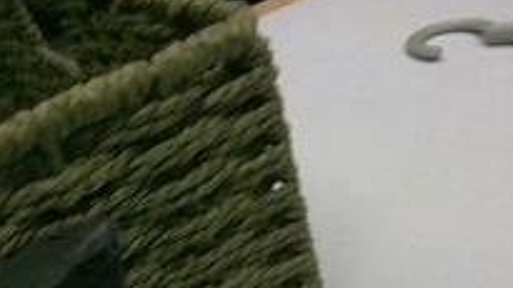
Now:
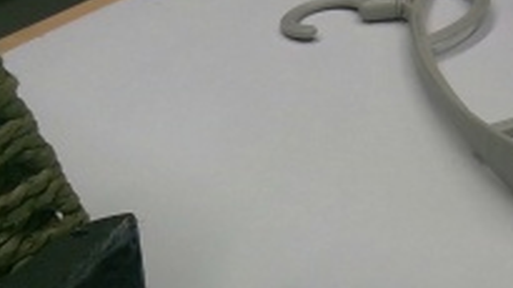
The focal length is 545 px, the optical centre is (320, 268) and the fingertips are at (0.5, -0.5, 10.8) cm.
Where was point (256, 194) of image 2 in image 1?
[392, 192]
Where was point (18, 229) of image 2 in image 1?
[252, 190]
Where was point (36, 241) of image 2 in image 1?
[262, 202]
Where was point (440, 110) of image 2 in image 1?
out of view
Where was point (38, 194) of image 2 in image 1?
[274, 162]
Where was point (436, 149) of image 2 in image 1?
out of view
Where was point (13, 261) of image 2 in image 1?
[245, 216]
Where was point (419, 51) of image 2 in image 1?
out of view
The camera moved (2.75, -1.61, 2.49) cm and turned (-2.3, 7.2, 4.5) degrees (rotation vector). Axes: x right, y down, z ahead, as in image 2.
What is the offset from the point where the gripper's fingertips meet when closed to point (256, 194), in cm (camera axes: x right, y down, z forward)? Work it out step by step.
Same point in image 1: (392, 192)
Lens distortion: small
Corrected for the turn = (392, 192) rotated by (2.3, -7.2, -4.5) degrees = (316, 168)
Parallax in x = 316 − 256 = 60 px
Pixels from centre = 316 − 320 = -4 px
Depth = (focal length × move right − pixels from centre × move ahead) / parallax = (545 × 2.75 − (-4) × 2.49) / 60 = (1498.75 − (-9.96)) / 60 = 1508.71 / 60 = 25.1 cm
Right of the camera = (x − centre x) × depth / focal length = (256 − 320) × 25.1 / 545 = -2.9 cm
Down from the camera = (y − centre y) × depth / focal length = (194 − 268) × 25.1 / 545 = -3.4 cm
From the fingertips = (right, down, depth) − fingertips = (-2.9, -3.4, 25.1) − (0.5, -0.5, 10.8) = (-3.4, -2.9, 14.3) cm
Would the fingertips close on that exact spot? no
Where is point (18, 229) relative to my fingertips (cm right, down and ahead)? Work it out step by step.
Same point in image 1: (252, 190)
Lens distortion: small
Corrected for the turn = (252, 190) rotated by (2.3, -7.2, -4.5) degrees = (173, 174)
Parallax in x = 173 − 18 = 155 px
Pixels from centre = 173 − 320 = -147 px
Depth = (focal length × move right − pixels from centre × move ahead) / parallax = (545 × 2.75 − (-147) × 2.49) / 155 = (1498.75 − (-366.03)) / 155 = 1864.78 / 155 = 12.0 cm
Right of the camera = (x − centre x) × depth / focal length = (18 − 320) × 12.0 / 545 = -6.6 cm
Down from the camera = (y − centre y) × depth / focal length = (229 − 268) × 12.0 / 545 = -0.9 cm
From the fingertips = (right, down, depth) − fingertips = (-6.6, -0.9, 12.0) − (0.5, -0.5, 10.8) = (-7.1, -0.4, 1.2) cm
Would the fingertips close on that exact spot? no
